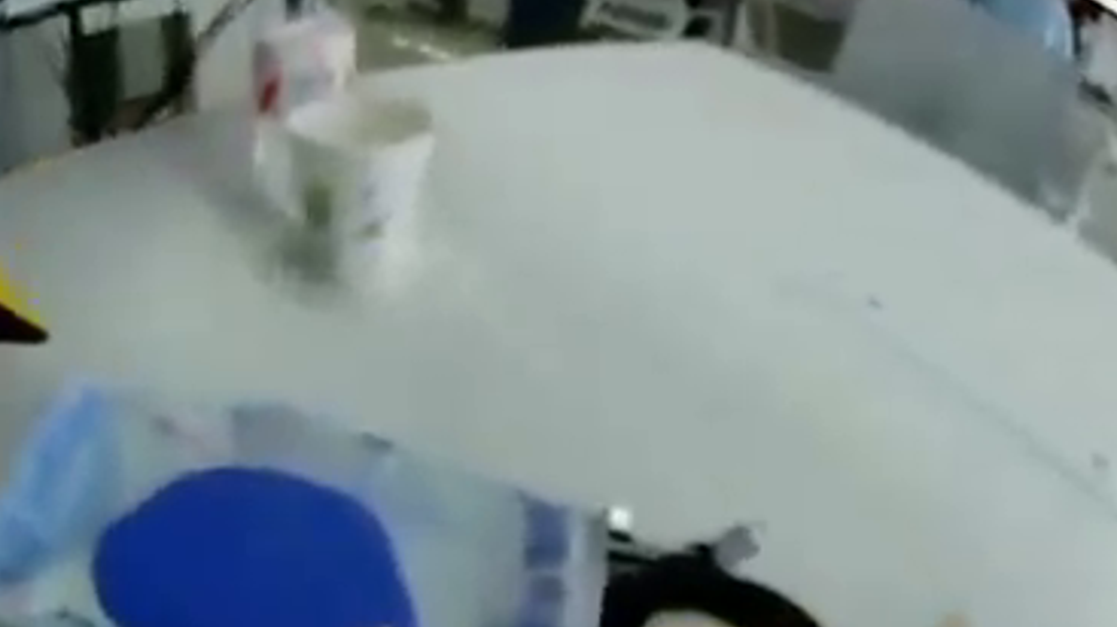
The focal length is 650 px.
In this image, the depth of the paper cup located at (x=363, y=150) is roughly 10.6 in.
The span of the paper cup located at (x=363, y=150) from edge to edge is 2.5 in.
